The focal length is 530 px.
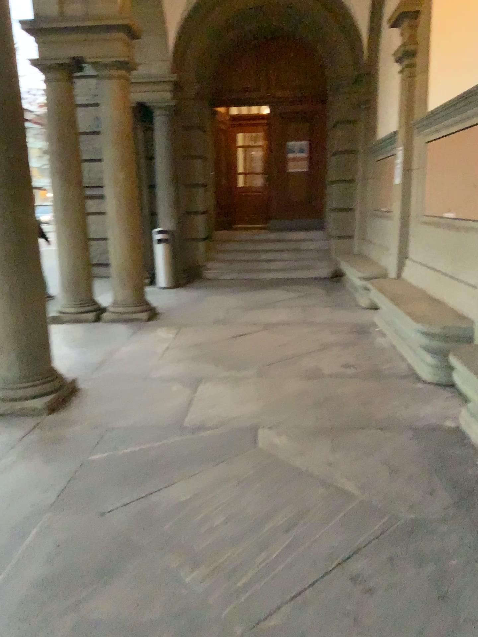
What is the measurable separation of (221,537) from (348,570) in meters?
0.56

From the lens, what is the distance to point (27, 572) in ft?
6.97

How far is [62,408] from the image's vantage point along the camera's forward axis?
380cm

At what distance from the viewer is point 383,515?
245cm

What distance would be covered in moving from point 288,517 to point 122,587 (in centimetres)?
81

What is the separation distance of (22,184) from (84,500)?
7.31 feet

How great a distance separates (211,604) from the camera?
6.36ft

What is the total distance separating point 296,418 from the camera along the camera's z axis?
11.7 feet

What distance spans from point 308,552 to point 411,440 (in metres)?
1.25

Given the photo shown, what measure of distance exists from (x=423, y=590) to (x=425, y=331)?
249 centimetres

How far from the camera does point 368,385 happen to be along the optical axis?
13.6 feet

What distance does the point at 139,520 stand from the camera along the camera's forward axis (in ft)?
8.07

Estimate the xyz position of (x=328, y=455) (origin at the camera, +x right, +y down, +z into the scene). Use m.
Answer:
(0.52, 0.83, 3.04)

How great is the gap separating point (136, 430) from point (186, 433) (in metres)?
0.33

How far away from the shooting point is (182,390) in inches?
161

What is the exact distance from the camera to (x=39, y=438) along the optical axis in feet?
11.0

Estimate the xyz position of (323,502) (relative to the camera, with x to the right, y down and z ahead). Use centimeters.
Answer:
(42, 93, 257)

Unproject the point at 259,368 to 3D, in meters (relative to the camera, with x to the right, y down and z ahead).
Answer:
(0.18, 0.49, 4.57)
